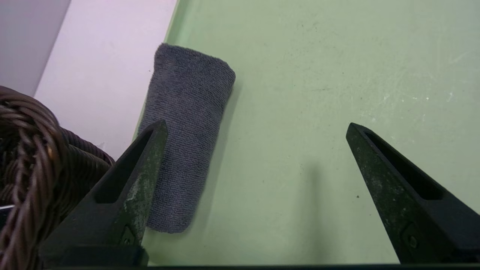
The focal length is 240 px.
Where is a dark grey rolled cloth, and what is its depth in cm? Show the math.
Pixel: (188, 124)
Endpoints: (148, 226), (199, 52)
Apparent size = sqrt((199 - 148)^2 + (226 - 52)^2) = 181 px
True size ≈ 12.0 cm
Distance from the camera = focal length * true size / apparent size = 240 * 12.0 / 181 = 15.9 cm
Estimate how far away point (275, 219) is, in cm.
17.1
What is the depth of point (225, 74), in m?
0.176
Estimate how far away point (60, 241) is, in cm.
6.1
